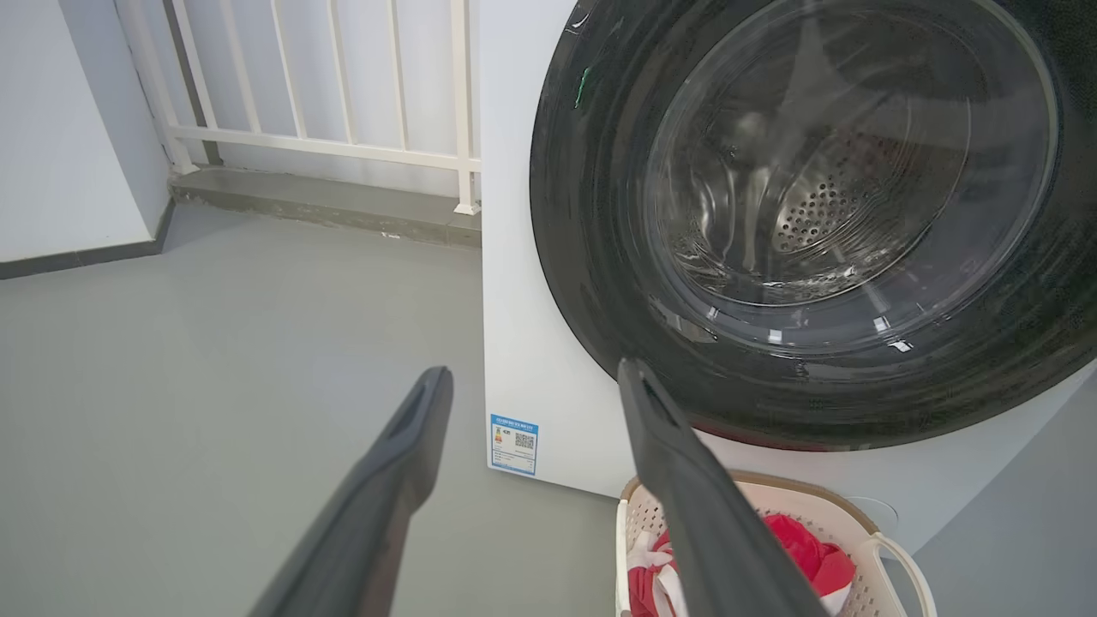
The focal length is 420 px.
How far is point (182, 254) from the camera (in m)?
1.065
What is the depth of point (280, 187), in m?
1.231
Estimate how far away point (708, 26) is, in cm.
27.3
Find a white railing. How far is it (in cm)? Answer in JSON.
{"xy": [458, 161], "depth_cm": 107.8}
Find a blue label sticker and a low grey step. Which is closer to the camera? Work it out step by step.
Blue label sticker: at (512, 435), depth ≈ 53.1 cm
Low grey step: at (329, 202), depth ≈ 116.8 cm
Compare the depths: 53.1 < 116.8
Answer: blue label sticker
